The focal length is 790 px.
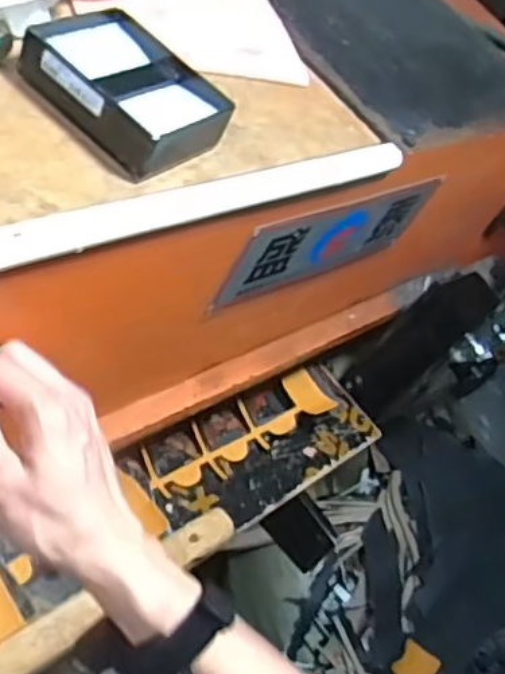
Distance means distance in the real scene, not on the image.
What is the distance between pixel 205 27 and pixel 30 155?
0.824 feet

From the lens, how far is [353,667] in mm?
1501

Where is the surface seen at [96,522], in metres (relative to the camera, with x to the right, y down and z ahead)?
(-0.087, 0.104, 0.436)

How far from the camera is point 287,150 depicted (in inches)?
23.04

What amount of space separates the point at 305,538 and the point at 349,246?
1.206 feet

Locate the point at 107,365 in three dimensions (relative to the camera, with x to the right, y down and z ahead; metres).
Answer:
(-0.115, 0.023, 0.623)

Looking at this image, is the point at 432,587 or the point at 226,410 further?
the point at 432,587

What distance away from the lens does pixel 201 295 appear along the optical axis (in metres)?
0.622

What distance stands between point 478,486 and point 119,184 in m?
1.302

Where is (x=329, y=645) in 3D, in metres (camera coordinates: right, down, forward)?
(0.151, 0.602, 1.524)

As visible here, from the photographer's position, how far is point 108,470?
461mm

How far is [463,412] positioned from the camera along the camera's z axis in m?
2.470

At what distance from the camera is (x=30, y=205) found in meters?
0.439

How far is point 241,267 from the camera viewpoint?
627 mm

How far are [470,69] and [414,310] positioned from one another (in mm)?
319

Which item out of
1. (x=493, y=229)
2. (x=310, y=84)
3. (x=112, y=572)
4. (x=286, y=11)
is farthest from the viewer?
(x=493, y=229)

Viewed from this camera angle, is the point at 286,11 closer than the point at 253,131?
No

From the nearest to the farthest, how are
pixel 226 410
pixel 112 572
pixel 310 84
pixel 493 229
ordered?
1. pixel 112 572
2. pixel 310 84
3. pixel 226 410
4. pixel 493 229

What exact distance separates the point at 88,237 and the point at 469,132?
1.455 feet

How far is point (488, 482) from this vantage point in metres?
1.624

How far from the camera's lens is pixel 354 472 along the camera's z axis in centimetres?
169.9

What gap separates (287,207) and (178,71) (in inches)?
4.96
